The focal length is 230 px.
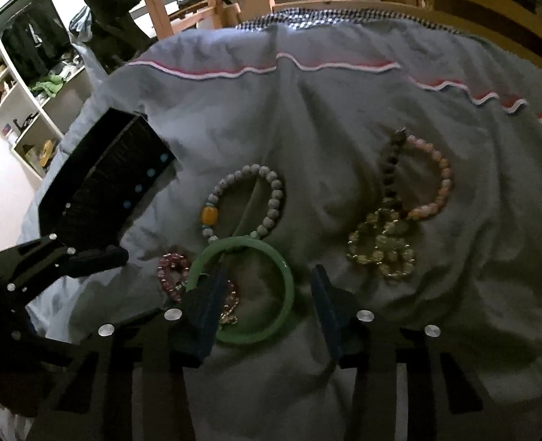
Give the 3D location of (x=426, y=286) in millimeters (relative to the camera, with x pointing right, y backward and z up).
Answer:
(98, -119, -42)

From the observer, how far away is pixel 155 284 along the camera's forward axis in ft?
0.527

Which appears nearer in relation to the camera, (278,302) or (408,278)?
(408,278)

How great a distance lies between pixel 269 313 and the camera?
14.6cm

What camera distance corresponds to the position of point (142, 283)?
15.9cm

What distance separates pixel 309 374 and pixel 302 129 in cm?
17.6

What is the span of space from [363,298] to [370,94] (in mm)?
177

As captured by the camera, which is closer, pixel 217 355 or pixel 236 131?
pixel 217 355

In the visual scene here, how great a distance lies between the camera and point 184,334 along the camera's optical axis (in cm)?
6.9

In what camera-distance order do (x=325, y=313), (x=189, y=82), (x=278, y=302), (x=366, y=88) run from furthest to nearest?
(x=189, y=82), (x=366, y=88), (x=278, y=302), (x=325, y=313)

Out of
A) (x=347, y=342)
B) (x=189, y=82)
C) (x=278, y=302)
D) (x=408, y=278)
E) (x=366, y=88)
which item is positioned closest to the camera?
(x=347, y=342)

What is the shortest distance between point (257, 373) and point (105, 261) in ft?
0.447

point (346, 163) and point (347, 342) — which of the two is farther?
point (346, 163)

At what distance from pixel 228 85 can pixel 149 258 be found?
0.786 feet

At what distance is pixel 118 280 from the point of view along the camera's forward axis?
0.528 feet

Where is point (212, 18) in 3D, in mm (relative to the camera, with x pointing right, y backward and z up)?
(-215, -600, 742)

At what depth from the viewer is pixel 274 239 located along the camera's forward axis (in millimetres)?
163

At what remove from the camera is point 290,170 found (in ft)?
0.560

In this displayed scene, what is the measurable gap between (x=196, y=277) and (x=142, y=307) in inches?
2.00

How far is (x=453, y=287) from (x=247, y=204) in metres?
0.158

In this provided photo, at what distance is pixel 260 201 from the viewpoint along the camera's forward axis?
17.5 centimetres

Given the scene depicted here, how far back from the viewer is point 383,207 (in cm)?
14.7

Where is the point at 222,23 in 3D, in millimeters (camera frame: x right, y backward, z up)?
(-185, -637, 744)
